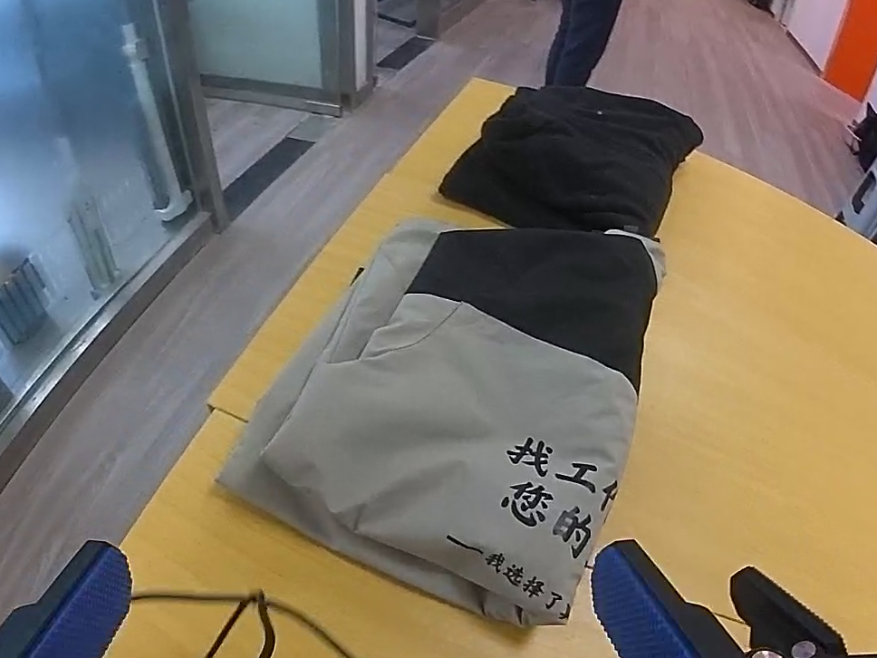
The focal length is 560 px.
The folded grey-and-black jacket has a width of 28.4 centimeters.
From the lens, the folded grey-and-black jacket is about 43.6 centimeters away.
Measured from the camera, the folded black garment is 60.8 centimeters away.
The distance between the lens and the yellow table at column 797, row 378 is 52.8 centimeters.
